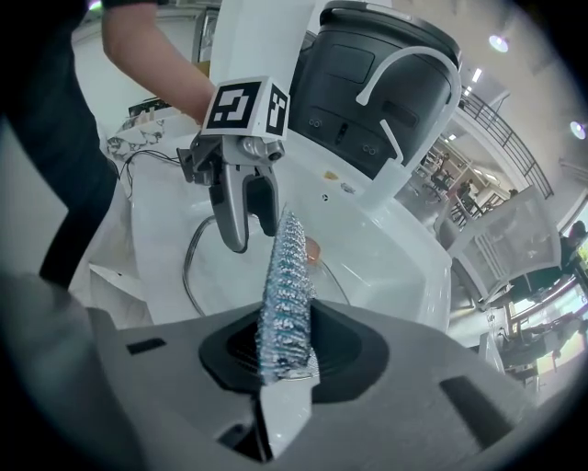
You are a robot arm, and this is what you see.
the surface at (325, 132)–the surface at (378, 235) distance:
0.45 meters
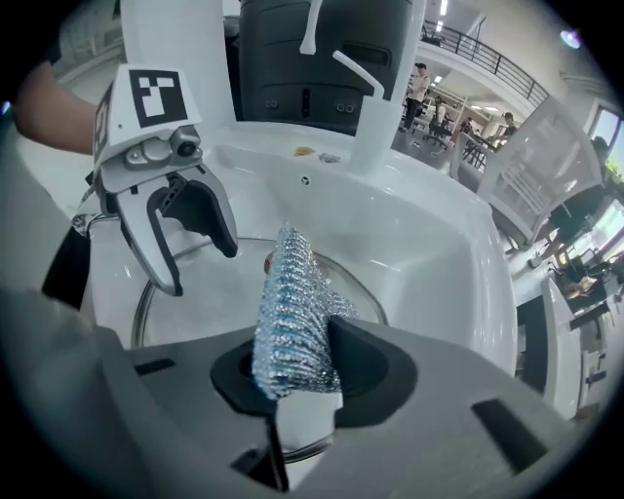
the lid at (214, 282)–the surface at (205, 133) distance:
0.43 meters
